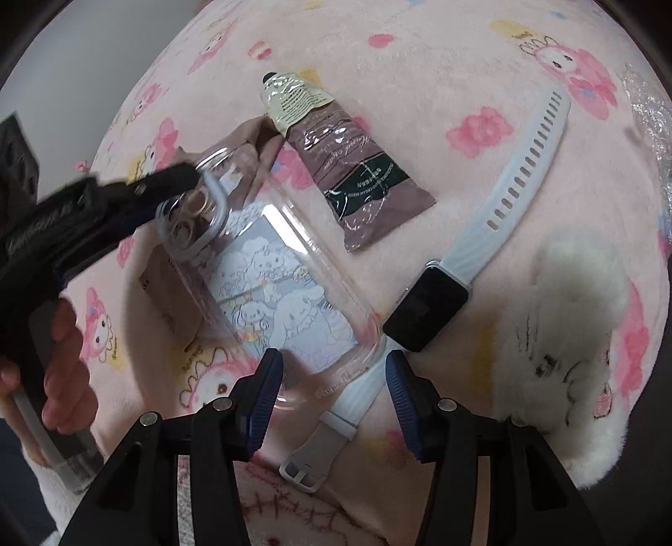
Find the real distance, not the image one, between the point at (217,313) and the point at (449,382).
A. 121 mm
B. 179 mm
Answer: A. 121 mm
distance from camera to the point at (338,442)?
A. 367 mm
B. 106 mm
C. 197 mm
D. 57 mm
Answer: B. 106 mm
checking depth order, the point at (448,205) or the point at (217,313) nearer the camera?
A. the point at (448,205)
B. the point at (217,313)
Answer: A. the point at (448,205)
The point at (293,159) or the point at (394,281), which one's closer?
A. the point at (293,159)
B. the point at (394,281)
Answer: B. the point at (394,281)
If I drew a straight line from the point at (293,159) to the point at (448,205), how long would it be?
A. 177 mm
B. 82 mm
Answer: B. 82 mm
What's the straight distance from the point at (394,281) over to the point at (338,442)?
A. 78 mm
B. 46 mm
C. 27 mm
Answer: A. 78 mm
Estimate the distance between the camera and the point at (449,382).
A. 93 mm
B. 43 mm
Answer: A. 93 mm
